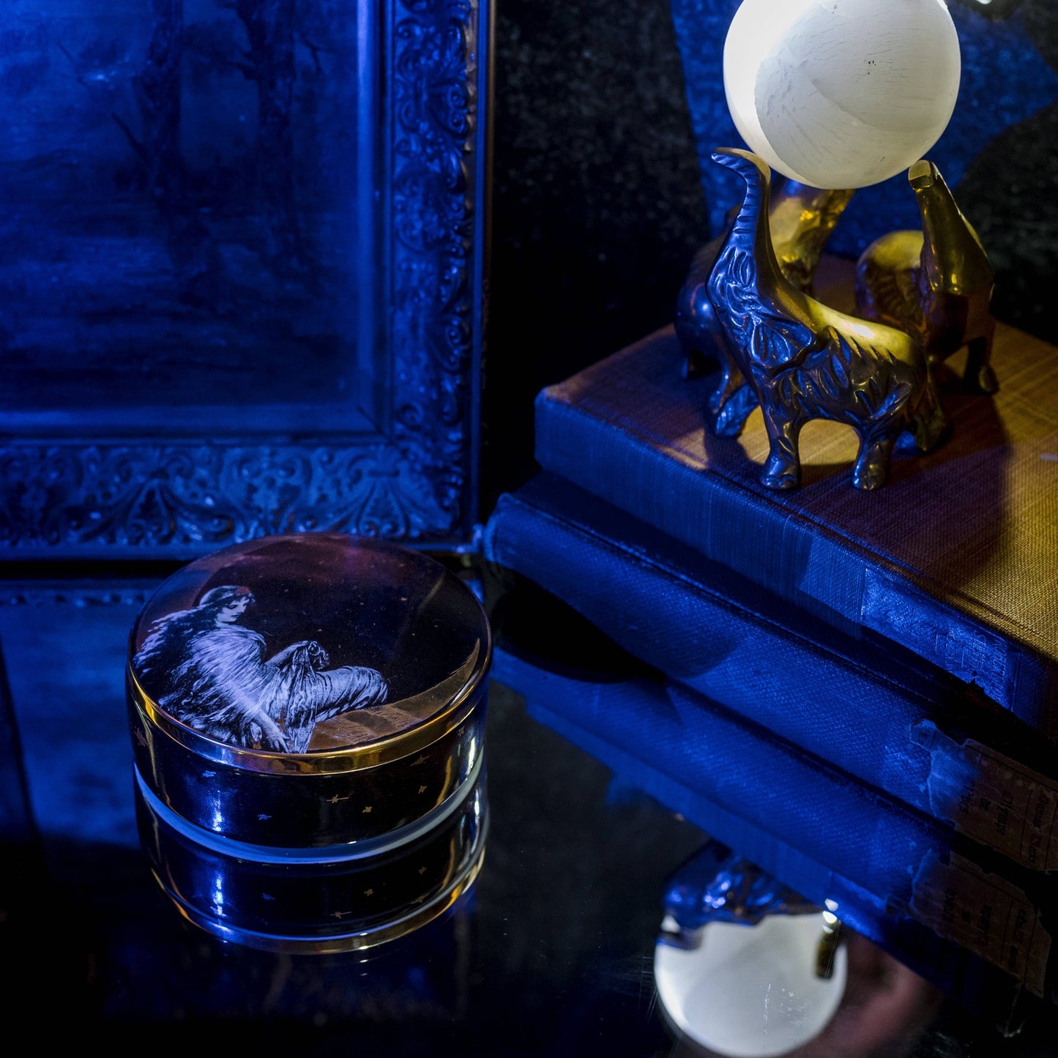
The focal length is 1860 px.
Operator: Figure out the length of the brass animal figurine located at (812, 354).
Robot: ~95 millimetres
Operator: Find the depth of the trinket box lid located at (309, 653).
Robot: ~458 millimetres
Operator: What does the trinket box lid located at (309, 653) measure lengthwise?
Robot: ~89 millimetres
Operator: Depth of the brass animal figurine located at (812, 354) from the viewer?
Robot: ~483 millimetres
